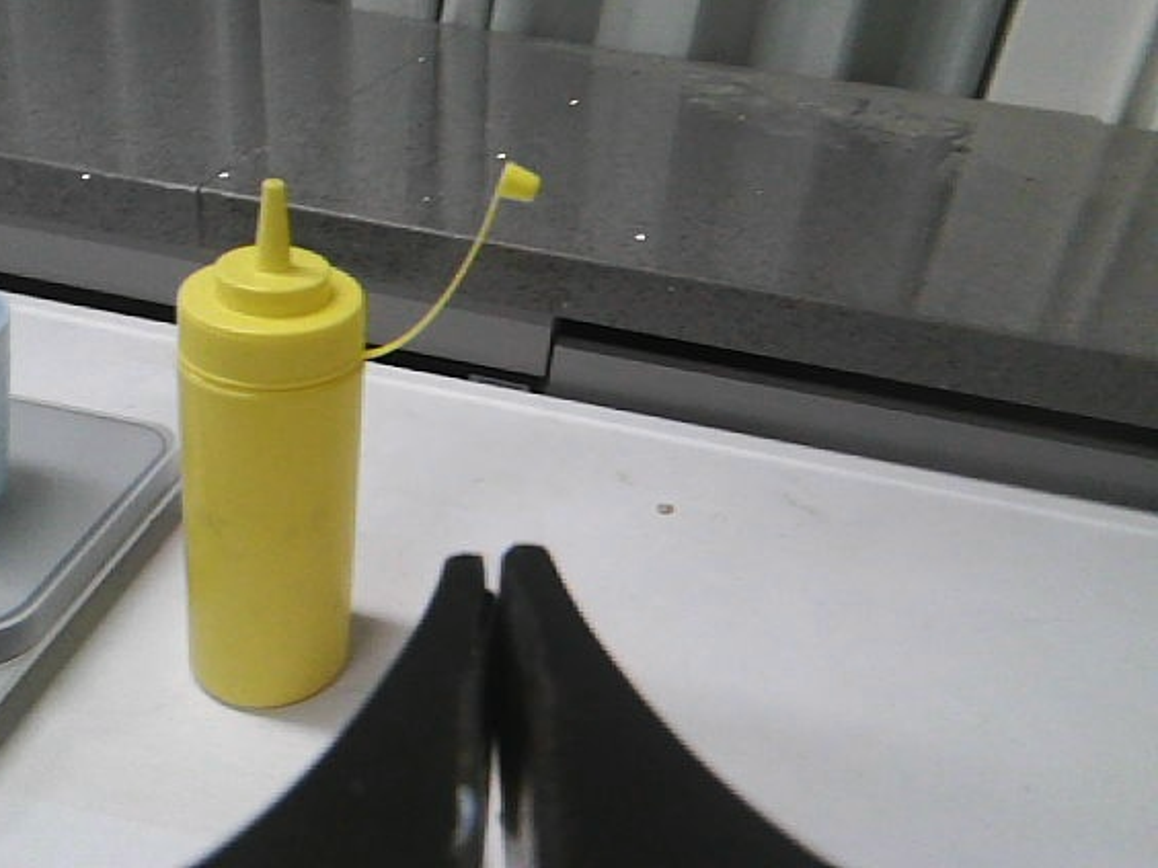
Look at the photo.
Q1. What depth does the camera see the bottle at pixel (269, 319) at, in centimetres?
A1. Approximately 32.2 cm.

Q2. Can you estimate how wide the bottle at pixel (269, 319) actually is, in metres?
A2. 0.059 m or so.

